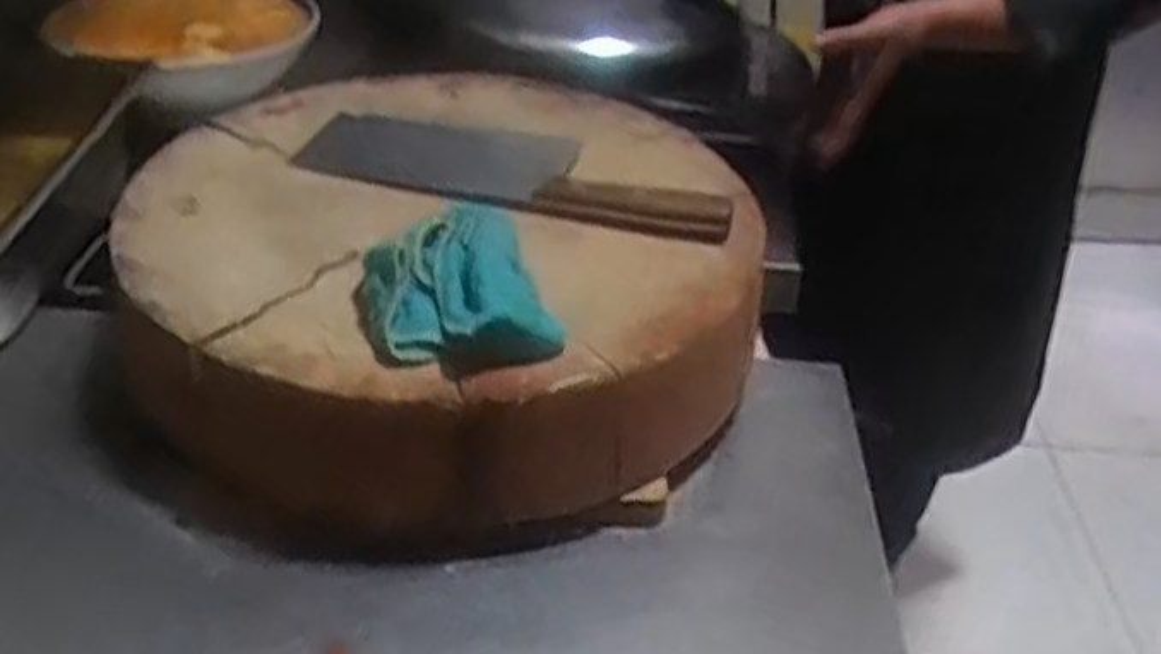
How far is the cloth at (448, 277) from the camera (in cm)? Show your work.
Endpoints: (363, 328), (565, 328)
Actual size ≈ 11.2 cm
Apparent size = 565 - 363 = 202 px
Focal length ≈ 1180 px
Distance = focal length × actual size / apparent size = 1180 × 11.2 / 202 = 65.4 cm
